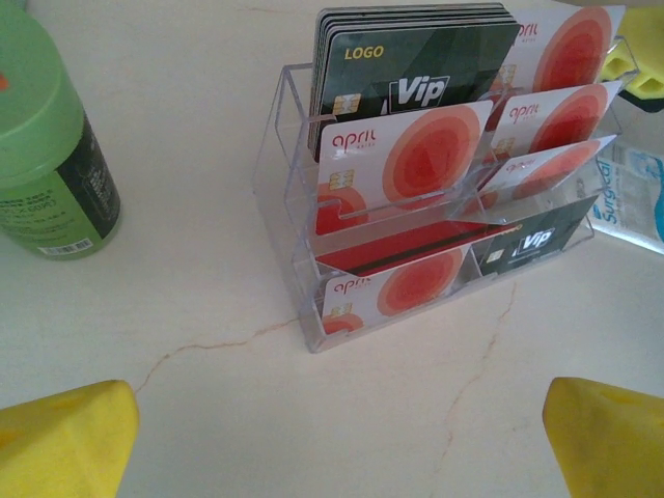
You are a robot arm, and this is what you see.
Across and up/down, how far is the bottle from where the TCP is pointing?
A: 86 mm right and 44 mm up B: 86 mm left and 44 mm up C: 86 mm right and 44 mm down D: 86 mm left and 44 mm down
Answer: B
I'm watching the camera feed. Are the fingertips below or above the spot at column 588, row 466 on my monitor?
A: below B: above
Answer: B
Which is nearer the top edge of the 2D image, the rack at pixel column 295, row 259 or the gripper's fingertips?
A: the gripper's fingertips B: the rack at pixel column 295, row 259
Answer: B
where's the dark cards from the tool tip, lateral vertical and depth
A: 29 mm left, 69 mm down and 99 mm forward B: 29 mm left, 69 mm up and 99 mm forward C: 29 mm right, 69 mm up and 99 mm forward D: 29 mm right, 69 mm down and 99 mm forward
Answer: C
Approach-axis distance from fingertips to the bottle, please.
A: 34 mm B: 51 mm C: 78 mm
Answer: B
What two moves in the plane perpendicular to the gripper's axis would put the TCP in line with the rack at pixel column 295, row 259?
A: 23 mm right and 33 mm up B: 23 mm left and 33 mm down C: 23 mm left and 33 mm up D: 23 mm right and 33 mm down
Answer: B
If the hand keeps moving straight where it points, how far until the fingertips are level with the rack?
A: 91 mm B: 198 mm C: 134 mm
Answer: C
